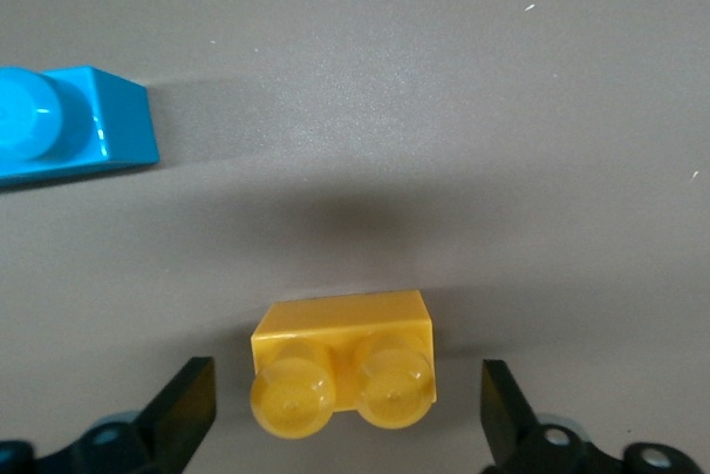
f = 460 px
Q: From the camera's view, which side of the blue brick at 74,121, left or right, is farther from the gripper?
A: Left
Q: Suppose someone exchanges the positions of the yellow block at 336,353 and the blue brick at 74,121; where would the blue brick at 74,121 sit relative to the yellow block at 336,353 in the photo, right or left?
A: Right
